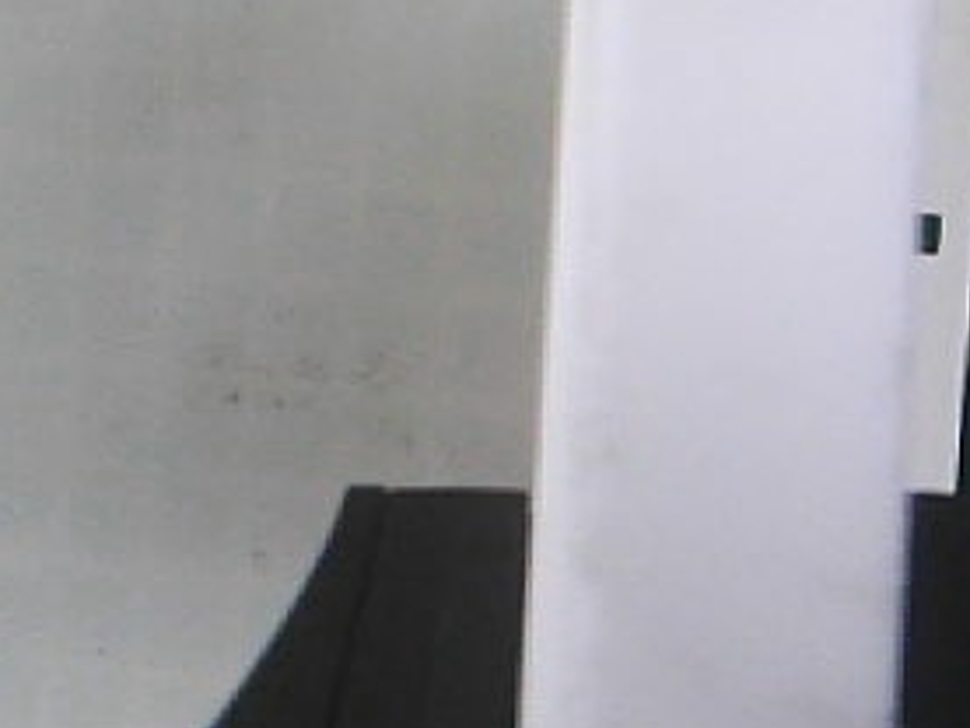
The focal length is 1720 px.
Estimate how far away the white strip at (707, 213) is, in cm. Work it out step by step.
Physical size ≈ 1.8 cm
Opposite edges: (557, 205), (910, 226)
Size in pixels = √((910 - 557)² + (226 - 205)²) = 354 px
Depth = focal length · physical size / size in pixels = 1720 · 1.8 / 354 = 8.7 cm
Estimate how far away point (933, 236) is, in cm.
28.9
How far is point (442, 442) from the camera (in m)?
0.323
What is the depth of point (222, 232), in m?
0.328
